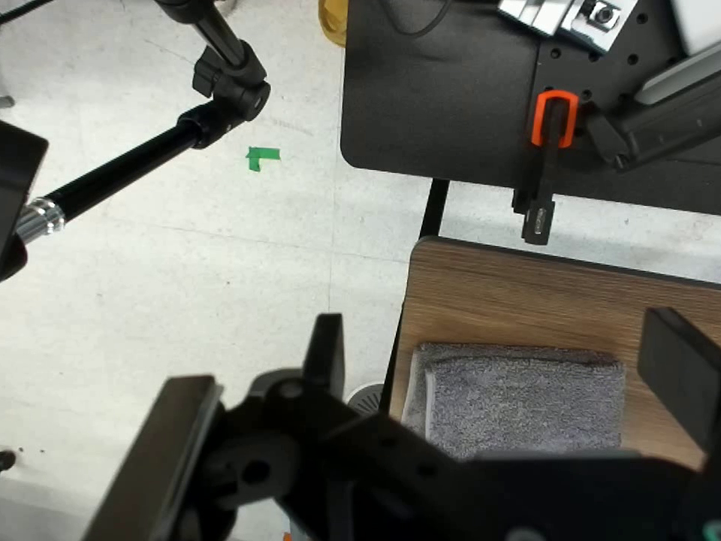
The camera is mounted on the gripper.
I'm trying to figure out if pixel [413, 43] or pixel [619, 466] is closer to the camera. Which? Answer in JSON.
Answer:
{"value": "pixel [619, 466]"}
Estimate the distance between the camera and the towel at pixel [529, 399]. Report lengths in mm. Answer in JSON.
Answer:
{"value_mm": 459}
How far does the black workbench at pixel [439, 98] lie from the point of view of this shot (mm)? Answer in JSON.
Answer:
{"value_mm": 416}
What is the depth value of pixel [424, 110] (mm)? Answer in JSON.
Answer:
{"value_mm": 421}
